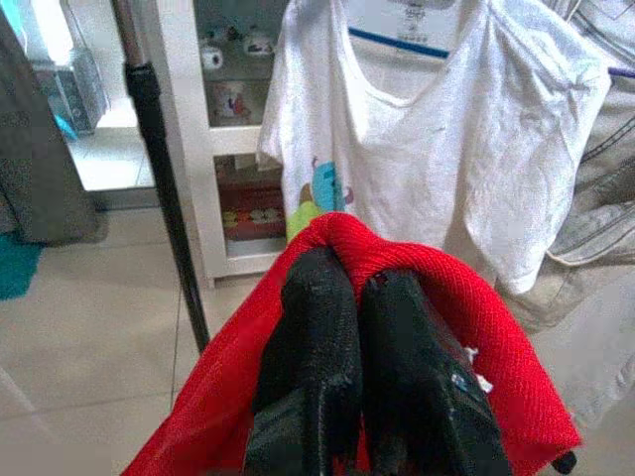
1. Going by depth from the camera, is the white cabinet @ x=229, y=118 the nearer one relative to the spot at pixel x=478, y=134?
No
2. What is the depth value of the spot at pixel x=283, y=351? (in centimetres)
Around 6.6 cm.
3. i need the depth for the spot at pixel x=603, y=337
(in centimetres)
It's roughly 70.2 cm from the lens.
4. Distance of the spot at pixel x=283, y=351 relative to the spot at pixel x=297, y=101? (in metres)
It's about 0.499 m.
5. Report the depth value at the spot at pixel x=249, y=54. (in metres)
Estimated at 0.919 m.
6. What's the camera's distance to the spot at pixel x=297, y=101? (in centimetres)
It's 52.4 cm away.
